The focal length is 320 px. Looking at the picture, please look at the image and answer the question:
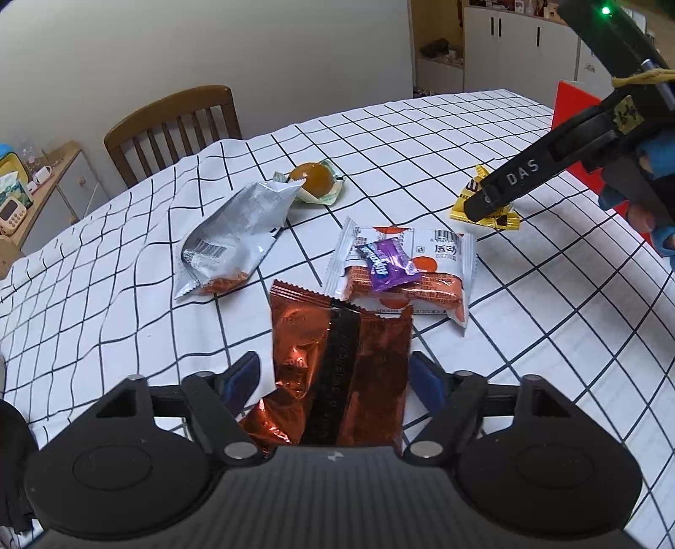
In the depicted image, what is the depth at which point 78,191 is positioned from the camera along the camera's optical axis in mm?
640

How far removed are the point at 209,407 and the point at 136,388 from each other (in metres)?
0.026

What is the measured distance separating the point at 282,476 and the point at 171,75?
1.086 meters

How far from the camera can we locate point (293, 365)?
0.425 feet

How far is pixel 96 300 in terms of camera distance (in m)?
0.245

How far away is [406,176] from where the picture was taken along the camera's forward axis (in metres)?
0.303

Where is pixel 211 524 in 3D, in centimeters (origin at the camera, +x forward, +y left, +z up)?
(3.7, 2.0, -4.0)

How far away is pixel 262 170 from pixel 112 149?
791mm

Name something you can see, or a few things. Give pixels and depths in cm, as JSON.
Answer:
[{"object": "copper foil snack packet", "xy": [338, 363], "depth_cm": 12.8}]

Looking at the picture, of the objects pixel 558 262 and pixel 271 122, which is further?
pixel 271 122

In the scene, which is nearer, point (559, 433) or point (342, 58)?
point (559, 433)

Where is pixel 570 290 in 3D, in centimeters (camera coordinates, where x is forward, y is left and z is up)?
(18.9, -17.7, -0.6)

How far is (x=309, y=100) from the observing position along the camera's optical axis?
39.91 inches

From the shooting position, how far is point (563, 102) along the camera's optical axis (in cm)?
25.1

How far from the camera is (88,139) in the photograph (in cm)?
71.0

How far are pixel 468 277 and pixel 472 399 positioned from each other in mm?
132

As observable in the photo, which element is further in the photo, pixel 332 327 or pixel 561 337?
pixel 561 337

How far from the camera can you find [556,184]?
27.6 centimetres
